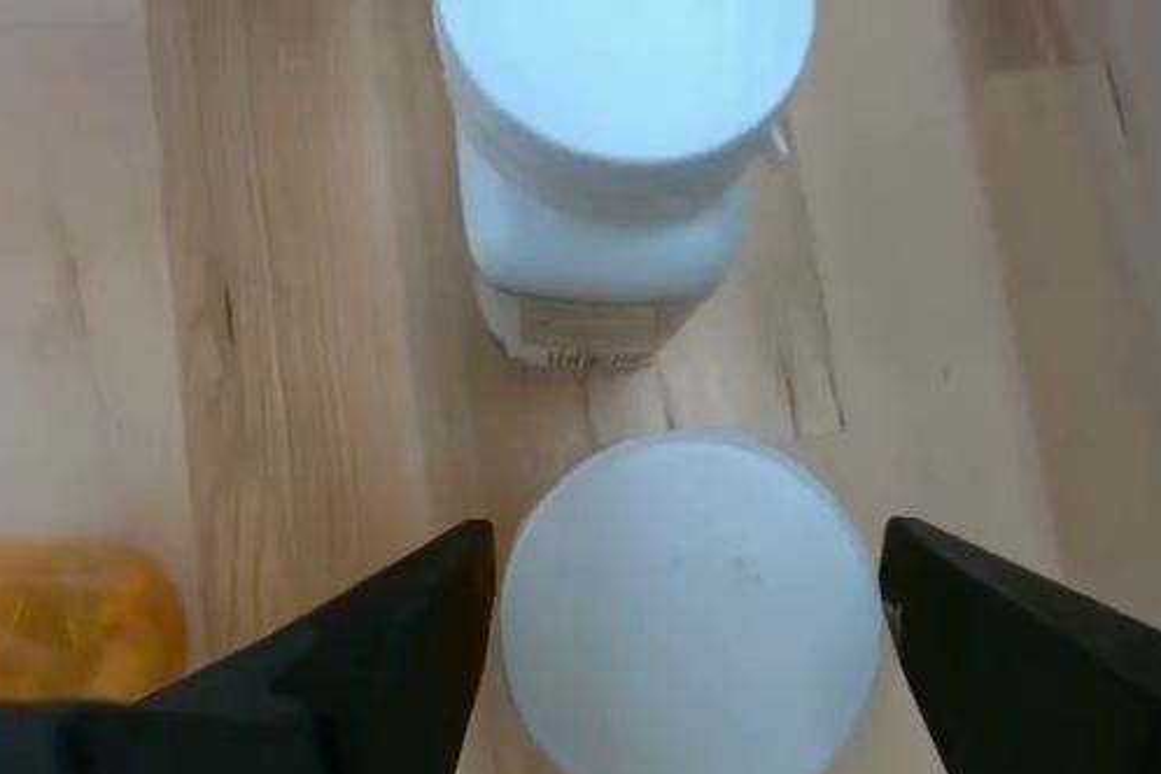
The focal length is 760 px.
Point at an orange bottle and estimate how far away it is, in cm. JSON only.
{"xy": [22, 618], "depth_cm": 9.7}
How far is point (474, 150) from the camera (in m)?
0.088
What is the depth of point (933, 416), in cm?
16.6
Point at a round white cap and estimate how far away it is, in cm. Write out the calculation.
Location: (639, 80)
Endpoints: (472, 81), (796, 81)
Apparent size = 796 - 472 = 324 px
Real size ~ 3.3 cm
Depth = focal length * real size / apparent size = 760 * 3.3 / 324 = 7.7 cm
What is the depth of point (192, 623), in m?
0.142
